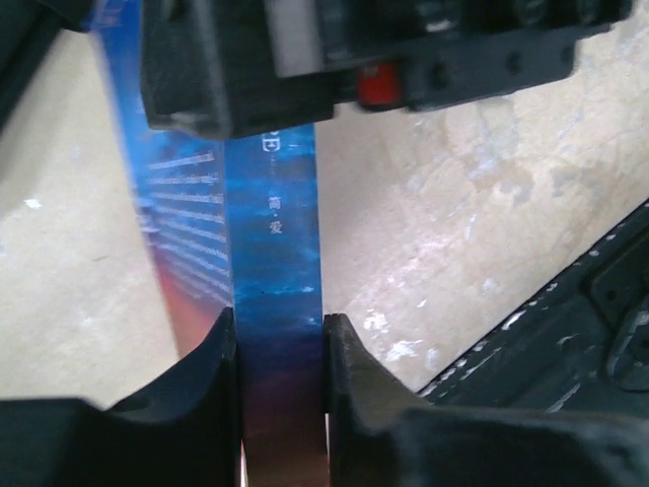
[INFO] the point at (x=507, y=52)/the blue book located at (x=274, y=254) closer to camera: the point at (x=507, y=52)
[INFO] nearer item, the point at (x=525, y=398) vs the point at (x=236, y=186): the point at (x=236, y=186)
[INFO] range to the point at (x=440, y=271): 26.9 centimetres
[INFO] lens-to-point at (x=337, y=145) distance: 25.6 centimetres
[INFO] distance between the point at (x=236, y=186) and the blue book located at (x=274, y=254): 1.9 centimetres
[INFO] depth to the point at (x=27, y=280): 24.2 centimetres
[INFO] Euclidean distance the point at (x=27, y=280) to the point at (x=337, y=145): 19.2 centimetres
